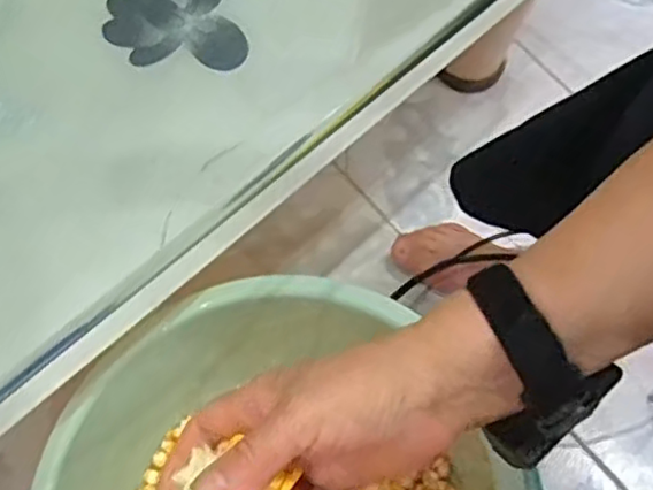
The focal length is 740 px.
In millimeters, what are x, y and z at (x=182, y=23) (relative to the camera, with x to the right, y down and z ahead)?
(-122, -187, 620)

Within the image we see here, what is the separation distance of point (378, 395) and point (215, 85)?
1.176ft

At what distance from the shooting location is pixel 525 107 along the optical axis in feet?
3.048

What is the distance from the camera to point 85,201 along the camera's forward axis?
559 millimetres

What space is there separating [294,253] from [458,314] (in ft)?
1.625

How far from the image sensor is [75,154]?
565mm

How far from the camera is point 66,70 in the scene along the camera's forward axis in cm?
59.1

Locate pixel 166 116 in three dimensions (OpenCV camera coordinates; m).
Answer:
(-0.128, -0.102, 0.585)

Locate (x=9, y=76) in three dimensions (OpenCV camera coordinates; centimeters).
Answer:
(-25.6, -13.6, 58.4)

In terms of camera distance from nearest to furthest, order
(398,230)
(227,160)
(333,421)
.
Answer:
(333,421)
(227,160)
(398,230)

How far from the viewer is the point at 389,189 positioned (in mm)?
863

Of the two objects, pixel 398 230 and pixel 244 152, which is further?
pixel 398 230

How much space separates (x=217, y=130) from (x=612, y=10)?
67.4 centimetres

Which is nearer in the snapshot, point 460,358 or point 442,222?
point 460,358

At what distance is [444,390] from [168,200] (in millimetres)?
307

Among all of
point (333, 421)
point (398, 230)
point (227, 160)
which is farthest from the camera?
point (398, 230)

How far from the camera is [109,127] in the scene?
575 millimetres

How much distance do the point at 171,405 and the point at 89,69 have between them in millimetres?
299

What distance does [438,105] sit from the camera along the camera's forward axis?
0.905m

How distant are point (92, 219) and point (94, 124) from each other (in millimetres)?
77

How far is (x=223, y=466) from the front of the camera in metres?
0.323

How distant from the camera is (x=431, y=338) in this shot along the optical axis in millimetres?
327

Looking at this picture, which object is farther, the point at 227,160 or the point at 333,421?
the point at 227,160
